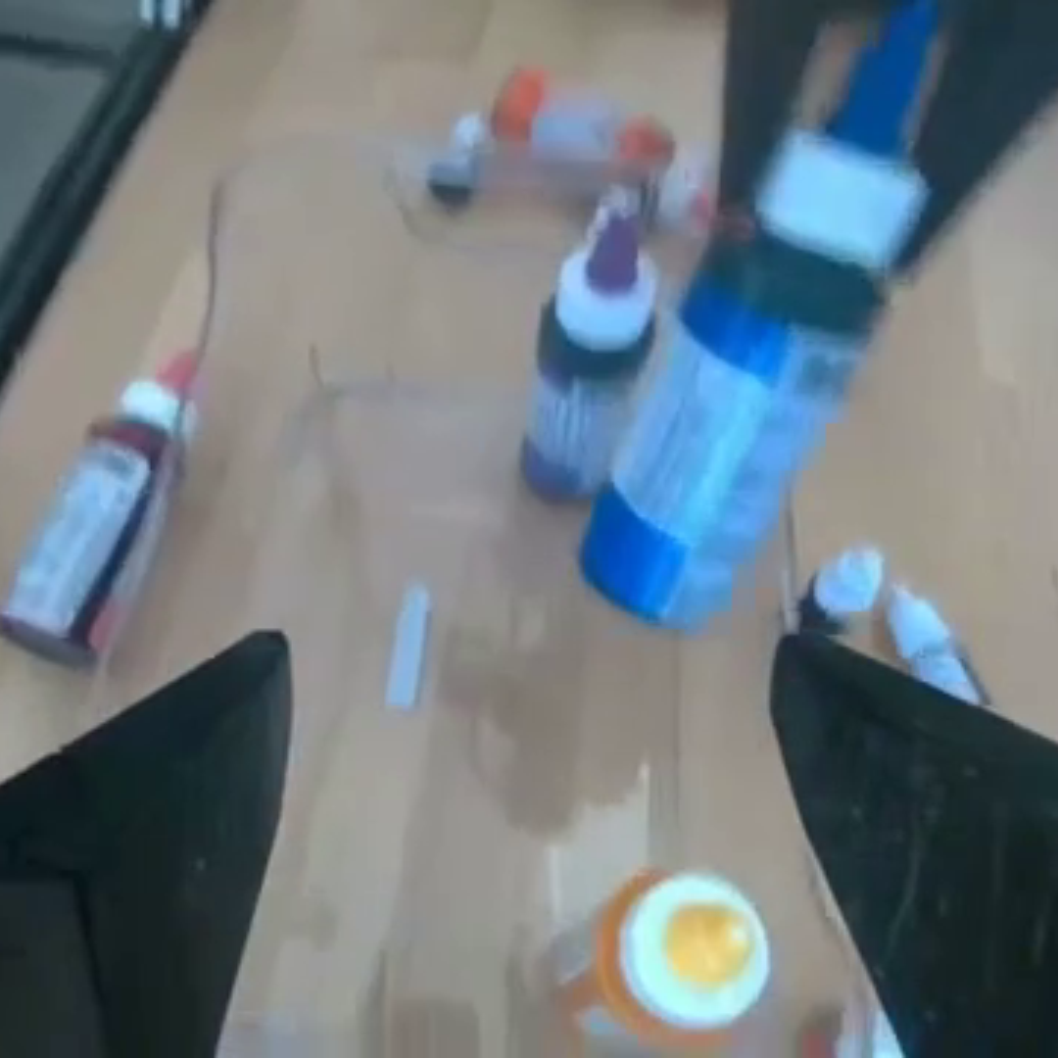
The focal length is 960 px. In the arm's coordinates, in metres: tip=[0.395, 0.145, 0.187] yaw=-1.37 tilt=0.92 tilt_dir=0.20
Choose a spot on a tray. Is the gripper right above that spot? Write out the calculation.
Tray: at (274, 324)
Going straight down, the gripper lands at: (482, 952)
Error right in the picture ≈ -0.082 m
Error up in the picture ≈ 0.234 m
Picture right, in the arm's axes = (cos(yaw), sin(yaw)) = (cos(-1.37), sin(-1.37)) = (0.199, -0.980)
Picture up, in the arm's axes = (-sin(yaw), cos(yaw)) = (0.980, 0.199)
Move = error right · picture right + error up · picture up = -0.082 · (0.199, -0.980) + 0.234 · (0.980, 0.199) = (0.213, 0.127) m
Target = tip + move = (0.395, 0.145) + (0.213, 0.127) = (0.608, 0.272) m
Distance to move = √(0.213² + 0.127²) = 0.248 m
Lined up (within 0.02 m)? 0.248 ≥ 0.02, so no
